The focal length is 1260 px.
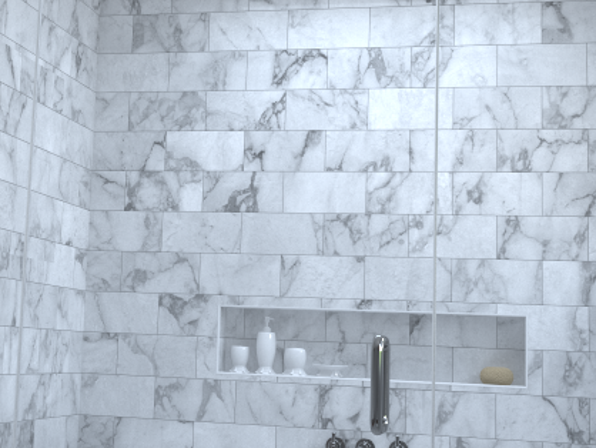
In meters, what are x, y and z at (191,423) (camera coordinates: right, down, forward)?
(-0.54, 1.00, 6.43)

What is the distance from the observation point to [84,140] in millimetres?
7251

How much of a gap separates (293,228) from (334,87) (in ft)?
3.09

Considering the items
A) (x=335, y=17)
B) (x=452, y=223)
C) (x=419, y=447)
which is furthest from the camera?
(x=335, y=17)

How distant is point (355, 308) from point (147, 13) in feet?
7.80

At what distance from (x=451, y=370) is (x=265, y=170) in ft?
4.88

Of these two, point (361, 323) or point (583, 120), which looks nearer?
point (361, 323)

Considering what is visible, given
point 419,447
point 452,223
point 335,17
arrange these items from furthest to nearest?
point 335,17 → point 452,223 → point 419,447

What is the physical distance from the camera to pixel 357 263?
265 inches

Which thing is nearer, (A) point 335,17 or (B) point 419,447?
(B) point 419,447

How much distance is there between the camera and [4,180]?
652cm

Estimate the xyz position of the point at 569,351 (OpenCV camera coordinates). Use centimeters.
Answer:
(135, 63, 654)

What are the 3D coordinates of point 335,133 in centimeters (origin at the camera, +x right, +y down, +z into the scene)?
(21, -51, 713)

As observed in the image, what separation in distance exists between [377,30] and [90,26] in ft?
5.71

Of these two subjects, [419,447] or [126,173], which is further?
[126,173]

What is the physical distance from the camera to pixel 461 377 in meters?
6.54

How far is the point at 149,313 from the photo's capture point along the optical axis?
22.1 ft

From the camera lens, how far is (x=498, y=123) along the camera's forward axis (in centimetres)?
713

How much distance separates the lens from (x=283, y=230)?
6862 mm

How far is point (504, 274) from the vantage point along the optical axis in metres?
6.71

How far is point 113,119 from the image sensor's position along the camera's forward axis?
738 cm

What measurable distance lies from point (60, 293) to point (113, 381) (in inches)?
21.4

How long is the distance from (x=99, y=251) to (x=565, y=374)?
254cm
